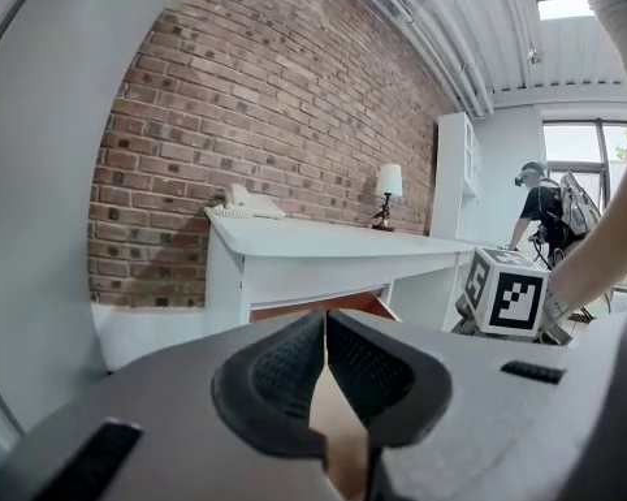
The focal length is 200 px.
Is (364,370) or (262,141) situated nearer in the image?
(364,370)

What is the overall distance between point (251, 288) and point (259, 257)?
0.134 feet

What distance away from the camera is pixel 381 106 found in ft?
3.333

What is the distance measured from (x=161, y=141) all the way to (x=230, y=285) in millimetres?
590

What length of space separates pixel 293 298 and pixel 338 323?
18.7cm

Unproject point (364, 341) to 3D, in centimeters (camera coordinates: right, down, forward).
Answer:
(2.0, 3.7, 7.7)

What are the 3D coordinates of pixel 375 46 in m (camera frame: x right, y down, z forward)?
(0.419, -1.377, 0.862)

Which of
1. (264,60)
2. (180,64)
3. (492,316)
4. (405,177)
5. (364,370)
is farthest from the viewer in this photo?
(405,177)

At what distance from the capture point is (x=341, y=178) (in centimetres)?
96.5

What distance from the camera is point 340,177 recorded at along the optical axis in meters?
0.957

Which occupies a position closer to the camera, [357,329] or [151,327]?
[357,329]

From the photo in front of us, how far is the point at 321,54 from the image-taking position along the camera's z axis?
0.696 metres

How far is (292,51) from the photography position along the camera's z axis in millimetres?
619

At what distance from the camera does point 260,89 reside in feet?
2.019

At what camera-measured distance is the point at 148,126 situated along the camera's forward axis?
45.6 cm

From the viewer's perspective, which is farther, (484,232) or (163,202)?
(484,232)

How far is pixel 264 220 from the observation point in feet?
1.581

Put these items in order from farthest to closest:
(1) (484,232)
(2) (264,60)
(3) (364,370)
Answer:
(1) (484,232)
(2) (264,60)
(3) (364,370)

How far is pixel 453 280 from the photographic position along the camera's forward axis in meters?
0.725

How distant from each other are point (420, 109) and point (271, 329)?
1982 mm

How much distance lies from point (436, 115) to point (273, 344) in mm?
2351

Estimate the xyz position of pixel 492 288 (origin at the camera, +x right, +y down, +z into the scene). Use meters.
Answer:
(0.158, 0.041, 0.140)
